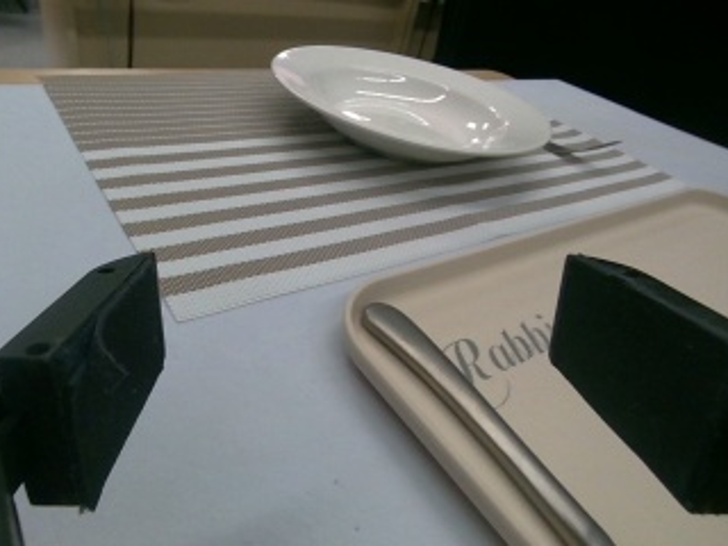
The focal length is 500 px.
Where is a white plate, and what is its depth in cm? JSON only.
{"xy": [408, 108], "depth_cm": 42.8}
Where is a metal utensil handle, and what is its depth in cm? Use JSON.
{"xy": [396, 331], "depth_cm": 19.4}
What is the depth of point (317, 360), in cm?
18.8
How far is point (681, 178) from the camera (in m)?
0.442
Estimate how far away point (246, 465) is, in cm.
14.9
